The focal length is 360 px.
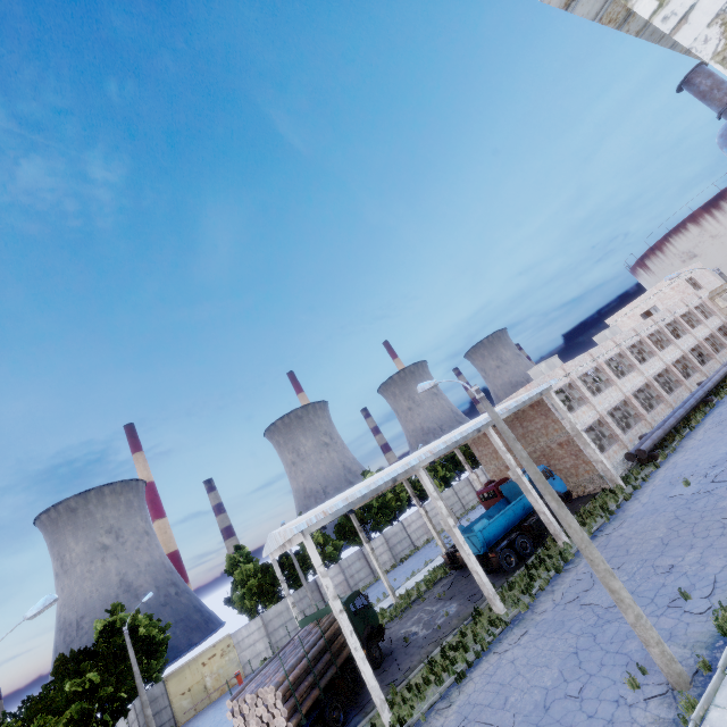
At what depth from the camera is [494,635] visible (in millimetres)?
15961

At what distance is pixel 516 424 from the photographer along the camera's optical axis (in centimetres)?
3083

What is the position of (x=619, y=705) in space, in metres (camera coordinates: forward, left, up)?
(9.56, -6.74, -9.01)

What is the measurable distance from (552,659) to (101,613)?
4011 inches

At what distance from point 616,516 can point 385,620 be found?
17096 millimetres

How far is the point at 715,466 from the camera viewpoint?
1966 cm

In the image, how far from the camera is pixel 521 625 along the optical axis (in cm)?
1574

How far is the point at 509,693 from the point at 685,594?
6616mm

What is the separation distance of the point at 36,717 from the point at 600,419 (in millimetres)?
45204

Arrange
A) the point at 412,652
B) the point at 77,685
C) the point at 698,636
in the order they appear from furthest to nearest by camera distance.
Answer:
the point at 77,685 → the point at 412,652 → the point at 698,636

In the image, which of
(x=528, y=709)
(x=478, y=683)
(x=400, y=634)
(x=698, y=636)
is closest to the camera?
(x=698, y=636)

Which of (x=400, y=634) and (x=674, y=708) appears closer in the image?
(x=674, y=708)

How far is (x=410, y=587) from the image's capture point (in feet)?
100

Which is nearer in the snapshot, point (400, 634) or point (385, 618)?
point (400, 634)

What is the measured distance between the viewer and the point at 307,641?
57.1 ft

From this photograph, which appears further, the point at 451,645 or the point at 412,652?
the point at 412,652

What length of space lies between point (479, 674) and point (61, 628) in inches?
4178

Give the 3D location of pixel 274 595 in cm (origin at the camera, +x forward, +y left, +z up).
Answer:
(3962, 972, -2532)

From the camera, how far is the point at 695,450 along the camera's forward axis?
2341 centimetres

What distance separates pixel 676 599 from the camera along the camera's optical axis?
39.3ft

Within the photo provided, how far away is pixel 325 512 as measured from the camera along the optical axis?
54.8 feet

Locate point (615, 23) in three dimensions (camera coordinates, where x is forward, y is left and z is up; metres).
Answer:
(4.62, -3.20, 4.33)

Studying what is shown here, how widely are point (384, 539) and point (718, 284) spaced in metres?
57.1
